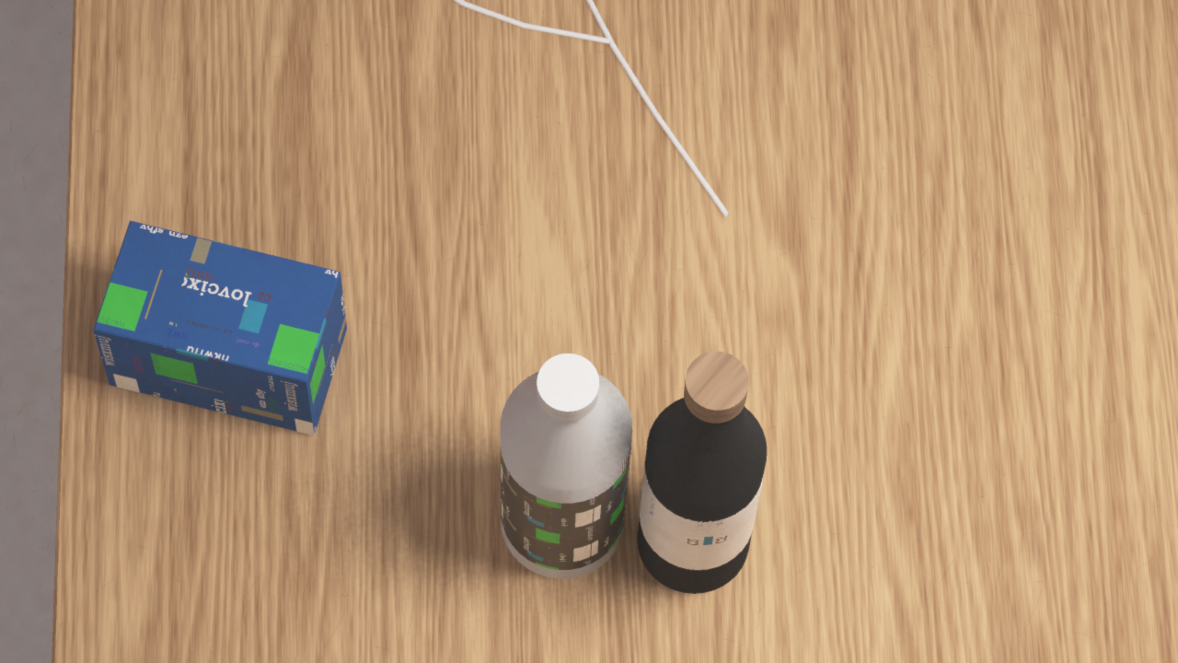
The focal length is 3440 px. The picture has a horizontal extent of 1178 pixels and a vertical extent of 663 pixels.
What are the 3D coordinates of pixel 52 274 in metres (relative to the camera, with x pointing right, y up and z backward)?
(-0.432, 0.046, -2.772)

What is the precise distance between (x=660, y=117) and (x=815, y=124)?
0.088 metres

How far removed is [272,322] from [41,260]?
1023 mm

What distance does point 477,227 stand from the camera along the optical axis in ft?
6.244

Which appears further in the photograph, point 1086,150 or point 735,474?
point 1086,150

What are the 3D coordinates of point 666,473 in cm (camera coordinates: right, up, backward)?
(3.8, -7.0, -169.3)

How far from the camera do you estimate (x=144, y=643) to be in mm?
1808

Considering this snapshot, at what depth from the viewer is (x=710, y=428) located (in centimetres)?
164.1

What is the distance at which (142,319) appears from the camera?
1792 millimetres

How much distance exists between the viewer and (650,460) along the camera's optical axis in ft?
5.589

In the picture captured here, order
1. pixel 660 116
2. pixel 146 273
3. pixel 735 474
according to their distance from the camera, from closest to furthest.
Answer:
pixel 735 474
pixel 146 273
pixel 660 116

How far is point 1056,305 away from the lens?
189.3 centimetres

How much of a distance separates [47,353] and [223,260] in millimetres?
972

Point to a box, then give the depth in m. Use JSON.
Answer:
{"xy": [221, 327], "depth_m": 1.791}

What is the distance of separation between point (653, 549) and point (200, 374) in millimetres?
256

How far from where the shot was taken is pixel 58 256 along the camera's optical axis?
9.115ft

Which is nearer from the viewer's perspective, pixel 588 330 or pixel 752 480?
pixel 752 480

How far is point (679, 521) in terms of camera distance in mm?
1726
